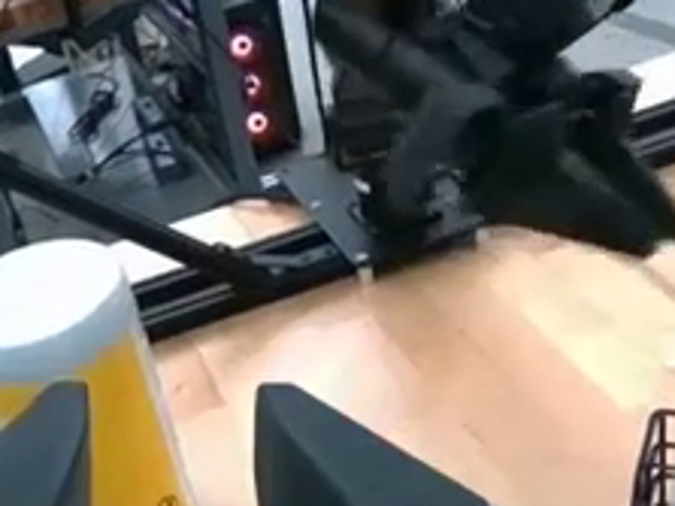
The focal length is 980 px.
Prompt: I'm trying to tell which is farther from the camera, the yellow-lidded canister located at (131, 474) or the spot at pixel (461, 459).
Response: The spot at pixel (461, 459), by depth.

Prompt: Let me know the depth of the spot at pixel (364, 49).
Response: The spot at pixel (364, 49) sits about 52.8 centimeters away.

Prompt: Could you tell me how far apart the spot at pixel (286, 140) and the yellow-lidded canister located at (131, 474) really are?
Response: Around 220.7 centimeters, point to point.

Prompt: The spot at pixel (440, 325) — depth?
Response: It's roughly 80.6 centimeters from the lens.

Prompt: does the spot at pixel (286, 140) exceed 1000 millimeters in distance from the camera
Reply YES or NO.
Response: YES

